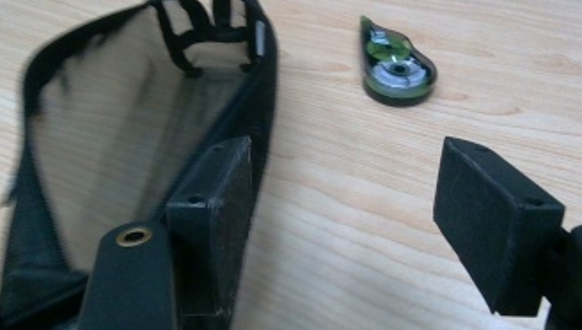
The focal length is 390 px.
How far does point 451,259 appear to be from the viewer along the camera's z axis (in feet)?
0.594

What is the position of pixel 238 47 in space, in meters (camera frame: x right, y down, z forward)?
(-0.036, -0.083, 0.269)

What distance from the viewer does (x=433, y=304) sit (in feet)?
0.553

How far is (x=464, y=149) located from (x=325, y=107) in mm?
165

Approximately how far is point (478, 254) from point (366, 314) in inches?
3.75

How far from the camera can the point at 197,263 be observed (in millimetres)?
74

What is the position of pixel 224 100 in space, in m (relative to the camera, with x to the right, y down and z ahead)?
(-0.045, -0.044, 0.263)

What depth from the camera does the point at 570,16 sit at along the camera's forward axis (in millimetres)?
314

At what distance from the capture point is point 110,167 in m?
0.228

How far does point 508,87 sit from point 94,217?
271mm

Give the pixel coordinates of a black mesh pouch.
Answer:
(135, 116)

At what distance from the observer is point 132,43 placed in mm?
233

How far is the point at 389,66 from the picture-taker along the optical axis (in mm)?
256

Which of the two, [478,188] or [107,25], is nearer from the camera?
[478,188]

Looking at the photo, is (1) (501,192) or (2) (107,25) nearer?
(1) (501,192)

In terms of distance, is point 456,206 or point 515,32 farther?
point 515,32

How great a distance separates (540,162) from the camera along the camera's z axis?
0.707 ft

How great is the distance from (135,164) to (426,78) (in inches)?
7.39
